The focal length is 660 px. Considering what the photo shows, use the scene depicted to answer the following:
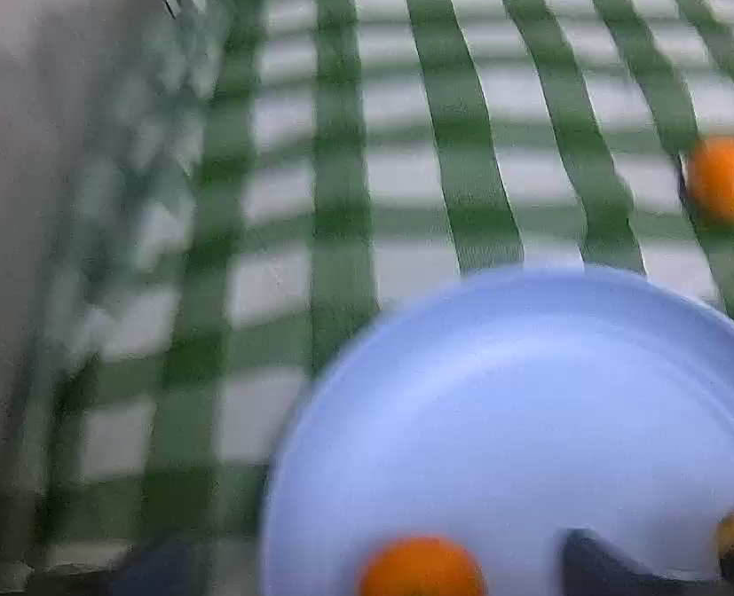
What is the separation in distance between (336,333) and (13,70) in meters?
0.170

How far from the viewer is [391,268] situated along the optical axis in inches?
10.18

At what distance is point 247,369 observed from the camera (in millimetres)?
236

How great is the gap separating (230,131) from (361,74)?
0.078 metres

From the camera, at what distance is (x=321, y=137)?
319 millimetres

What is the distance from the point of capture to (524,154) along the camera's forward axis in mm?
305

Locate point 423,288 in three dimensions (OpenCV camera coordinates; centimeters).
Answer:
(2.2, -0.4, 25.2)

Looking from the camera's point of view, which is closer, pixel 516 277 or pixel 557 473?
pixel 557 473

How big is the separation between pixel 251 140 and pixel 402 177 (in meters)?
0.085

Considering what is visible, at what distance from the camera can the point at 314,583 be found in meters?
0.189

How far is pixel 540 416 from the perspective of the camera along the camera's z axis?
227mm

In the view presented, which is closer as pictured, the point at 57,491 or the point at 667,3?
the point at 57,491

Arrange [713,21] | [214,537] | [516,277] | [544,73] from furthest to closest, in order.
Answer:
[713,21], [544,73], [516,277], [214,537]

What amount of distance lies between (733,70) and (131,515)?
1.305ft

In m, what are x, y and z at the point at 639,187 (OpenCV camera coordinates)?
(0.131, -0.056, 0.299)

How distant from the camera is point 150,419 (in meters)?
0.229

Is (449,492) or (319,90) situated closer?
(449,492)

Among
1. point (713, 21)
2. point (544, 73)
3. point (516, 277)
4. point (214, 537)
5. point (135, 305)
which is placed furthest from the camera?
point (713, 21)

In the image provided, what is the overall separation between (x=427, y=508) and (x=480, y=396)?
4.6cm

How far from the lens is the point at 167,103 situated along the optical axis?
0.331 m

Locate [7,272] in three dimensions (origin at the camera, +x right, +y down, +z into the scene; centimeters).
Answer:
(-13.4, -1.3, 22.3)

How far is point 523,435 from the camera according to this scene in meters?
0.224

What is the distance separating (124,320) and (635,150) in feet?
0.840
